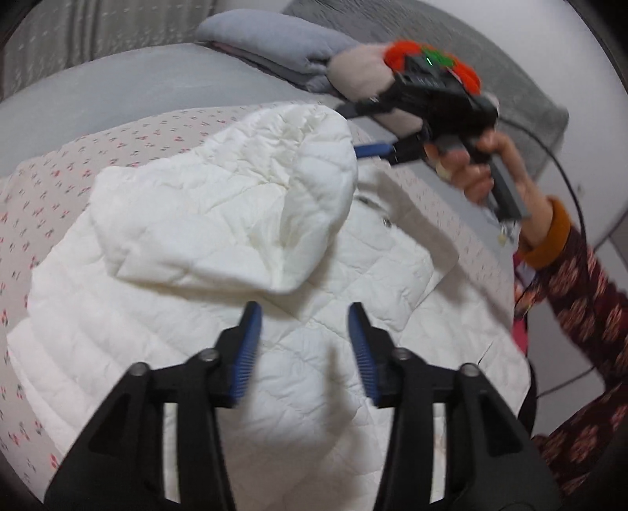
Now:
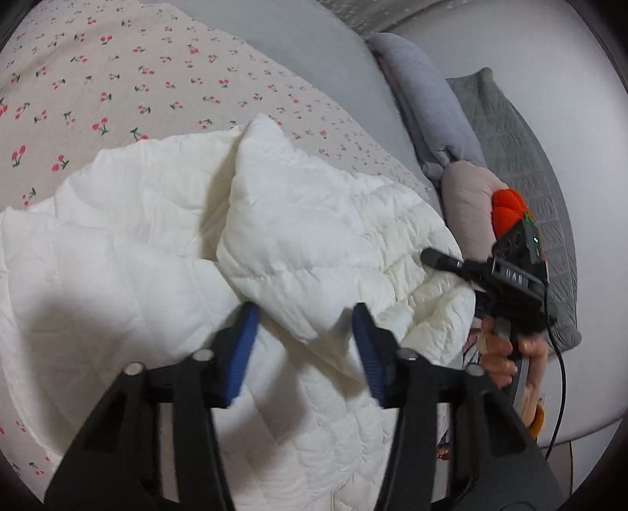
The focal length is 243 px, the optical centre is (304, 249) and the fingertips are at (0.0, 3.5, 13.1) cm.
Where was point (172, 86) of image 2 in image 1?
[57, 206]
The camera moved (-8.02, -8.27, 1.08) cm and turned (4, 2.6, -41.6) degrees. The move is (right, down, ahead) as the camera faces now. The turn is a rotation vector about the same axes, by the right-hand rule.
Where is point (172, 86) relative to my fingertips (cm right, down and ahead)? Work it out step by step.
In image 1: (57, 206)
Lens distortion: too large to triangulate
Depth ≈ 15.6 cm
Right of the camera ≈ -11.9 cm
Down from the camera ≈ -14.5 cm
Offset = (right, down, depth) - fingertips = (-11.9, -14.5, 15.6) - (0.0, 3.5, 13.1) = (-11.9, -18.0, 2.5) cm
Between the fingers? no
